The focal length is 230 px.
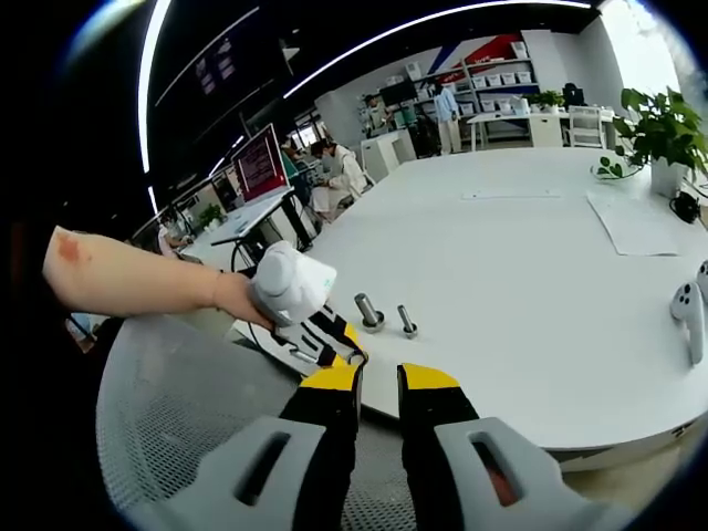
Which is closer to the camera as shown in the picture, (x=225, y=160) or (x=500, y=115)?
(x=500, y=115)

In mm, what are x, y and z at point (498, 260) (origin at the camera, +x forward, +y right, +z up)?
(376, 227, 3)

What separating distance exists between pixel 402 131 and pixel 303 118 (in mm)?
3067

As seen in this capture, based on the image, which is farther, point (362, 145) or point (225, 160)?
point (225, 160)

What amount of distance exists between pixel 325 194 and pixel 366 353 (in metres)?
2.360

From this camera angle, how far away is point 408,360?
29.3 cm

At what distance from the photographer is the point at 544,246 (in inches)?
13.84

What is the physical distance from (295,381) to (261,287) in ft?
0.810

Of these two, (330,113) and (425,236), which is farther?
(330,113)

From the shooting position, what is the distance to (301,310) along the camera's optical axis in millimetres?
212

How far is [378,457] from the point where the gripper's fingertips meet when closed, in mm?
179

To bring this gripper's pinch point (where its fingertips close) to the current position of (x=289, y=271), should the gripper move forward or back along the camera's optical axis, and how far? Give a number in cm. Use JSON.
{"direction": "forward", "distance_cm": 6.3}

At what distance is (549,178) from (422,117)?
415.2 cm

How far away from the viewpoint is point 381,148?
342.8cm

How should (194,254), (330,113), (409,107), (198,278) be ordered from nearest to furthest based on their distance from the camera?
(198,278) < (194,254) < (409,107) < (330,113)

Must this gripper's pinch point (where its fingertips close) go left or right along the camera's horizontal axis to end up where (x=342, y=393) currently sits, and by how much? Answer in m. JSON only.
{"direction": "left", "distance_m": 0.023}

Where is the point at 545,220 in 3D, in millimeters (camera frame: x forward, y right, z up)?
(403, 382, 91)

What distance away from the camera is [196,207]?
13.519 feet

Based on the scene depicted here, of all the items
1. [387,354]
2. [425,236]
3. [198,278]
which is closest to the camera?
[198,278]

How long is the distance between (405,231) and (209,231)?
3.148 metres

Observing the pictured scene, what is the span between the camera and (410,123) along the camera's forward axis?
3.601m

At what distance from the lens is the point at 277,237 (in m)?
2.410

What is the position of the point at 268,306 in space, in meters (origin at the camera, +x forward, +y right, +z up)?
(0.212, -0.102, -0.045)

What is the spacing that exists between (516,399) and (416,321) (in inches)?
7.54

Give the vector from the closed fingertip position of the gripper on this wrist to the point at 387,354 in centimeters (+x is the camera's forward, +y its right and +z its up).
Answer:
(18.6, 1.2, -7.6)

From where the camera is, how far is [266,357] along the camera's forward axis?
0.404 m

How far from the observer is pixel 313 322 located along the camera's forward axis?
305 mm
